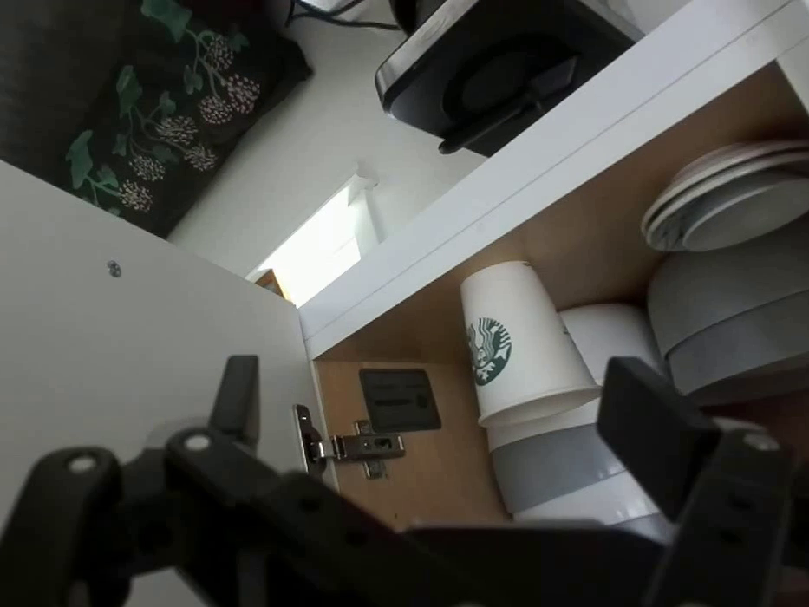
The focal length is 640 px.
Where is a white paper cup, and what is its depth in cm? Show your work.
Pixel: (534, 380)
Endpoints: (469, 348), (568, 334)
Size in pixels = √((568 − 469)² + (348 − 334)²) = 100 px
Physical size ≈ 6.0 cm
Depth = focal length × physical size / size in pixels = 640 × 6.0 / 100 = 38.4 cm
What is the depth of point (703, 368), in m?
0.426
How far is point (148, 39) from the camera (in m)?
1.244
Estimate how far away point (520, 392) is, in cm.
38.3
